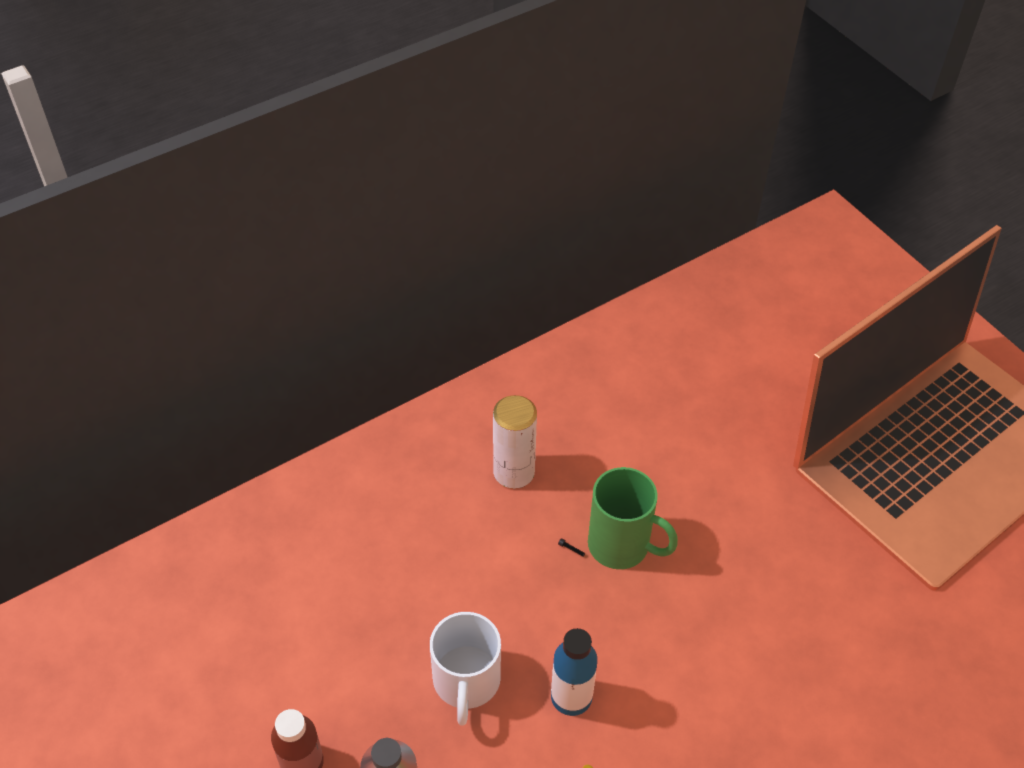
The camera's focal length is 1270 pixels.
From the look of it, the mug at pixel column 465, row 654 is one hundred forty-seven centimetres from the camera.
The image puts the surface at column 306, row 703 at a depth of one hundred forty-three centimetres.
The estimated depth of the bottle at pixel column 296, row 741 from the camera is one hundred thirty-one centimetres.
